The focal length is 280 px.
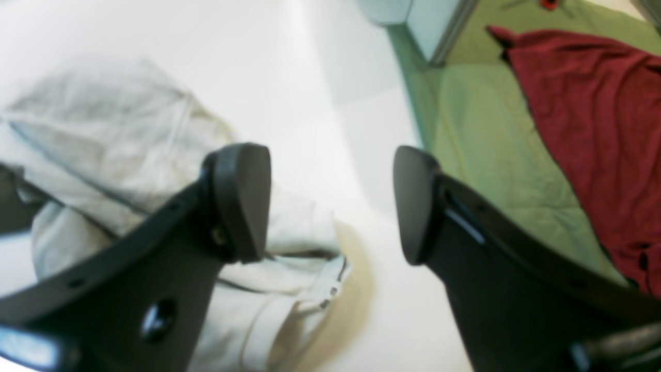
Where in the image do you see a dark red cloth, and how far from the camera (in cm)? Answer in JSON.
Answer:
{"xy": [593, 118], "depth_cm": 39.1}

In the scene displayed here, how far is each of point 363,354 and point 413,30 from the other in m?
0.444

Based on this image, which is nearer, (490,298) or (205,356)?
(490,298)

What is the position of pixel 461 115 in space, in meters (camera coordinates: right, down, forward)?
(0.170, -0.093, 0.369)

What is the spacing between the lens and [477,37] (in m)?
0.452

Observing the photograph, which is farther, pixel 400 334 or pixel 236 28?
pixel 236 28

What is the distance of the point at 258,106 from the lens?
0.342 meters

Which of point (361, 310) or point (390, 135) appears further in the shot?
point (390, 135)

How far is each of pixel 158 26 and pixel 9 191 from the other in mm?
268

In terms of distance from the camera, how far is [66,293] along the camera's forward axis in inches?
1.93

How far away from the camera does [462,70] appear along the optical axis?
41.1cm

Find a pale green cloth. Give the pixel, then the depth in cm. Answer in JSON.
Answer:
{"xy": [490, 145], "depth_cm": 35.0}

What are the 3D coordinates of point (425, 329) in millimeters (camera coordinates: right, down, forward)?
(84, 127, 250)

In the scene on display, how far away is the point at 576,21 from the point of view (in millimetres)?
547

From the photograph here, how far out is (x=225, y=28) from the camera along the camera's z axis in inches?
15.88

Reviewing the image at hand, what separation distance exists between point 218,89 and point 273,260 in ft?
0.728

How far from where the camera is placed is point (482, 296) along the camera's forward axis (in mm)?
68

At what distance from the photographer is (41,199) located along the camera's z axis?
246mm

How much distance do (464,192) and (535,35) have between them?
55.5 cm
